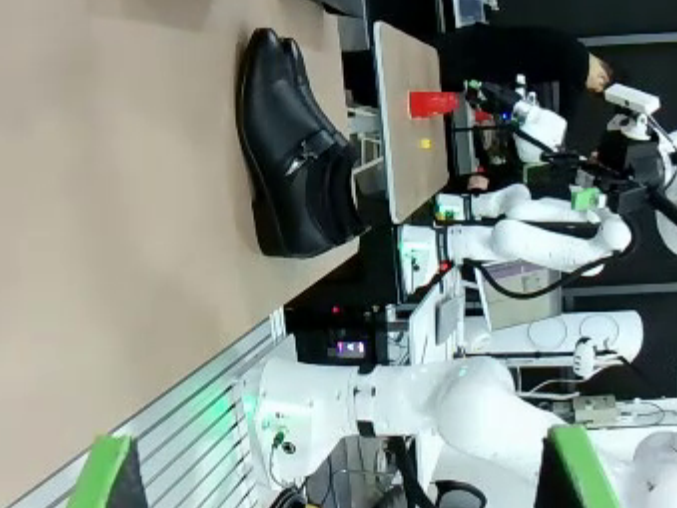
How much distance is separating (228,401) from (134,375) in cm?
47.2

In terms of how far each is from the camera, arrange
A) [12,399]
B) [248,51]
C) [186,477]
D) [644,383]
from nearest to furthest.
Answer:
[12,399] → [248,51] → [186,477] → [644,383]

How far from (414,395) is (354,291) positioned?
3.520 ft

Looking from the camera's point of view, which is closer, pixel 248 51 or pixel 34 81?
pixel 34 81

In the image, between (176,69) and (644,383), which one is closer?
(176,69)

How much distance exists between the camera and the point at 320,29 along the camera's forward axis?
1.11m

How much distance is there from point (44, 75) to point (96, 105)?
66 millimetres

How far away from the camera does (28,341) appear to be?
1.480 ft

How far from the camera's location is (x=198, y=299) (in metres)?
0.69

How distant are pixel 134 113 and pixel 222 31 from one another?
22.3 cm

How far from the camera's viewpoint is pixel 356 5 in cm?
107.3

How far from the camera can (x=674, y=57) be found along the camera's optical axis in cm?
351.4

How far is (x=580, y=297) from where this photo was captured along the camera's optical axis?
3.95 m

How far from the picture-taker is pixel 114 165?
1.840ft

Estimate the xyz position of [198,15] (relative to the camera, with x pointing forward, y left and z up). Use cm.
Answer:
(71.3, 14.5, 24.6)

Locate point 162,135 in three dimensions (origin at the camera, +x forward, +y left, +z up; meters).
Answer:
(0.639, 0.160, 0.107)

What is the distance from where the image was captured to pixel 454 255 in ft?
7.39

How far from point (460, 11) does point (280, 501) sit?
3296 mm

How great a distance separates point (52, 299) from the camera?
48.0 cm

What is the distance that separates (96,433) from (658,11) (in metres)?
3.81

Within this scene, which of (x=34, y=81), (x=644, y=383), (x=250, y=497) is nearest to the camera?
(x=34, y=81)

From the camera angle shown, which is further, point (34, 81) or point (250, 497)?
point (250, 497)

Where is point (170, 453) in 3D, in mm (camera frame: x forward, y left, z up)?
(878, 212, -251)
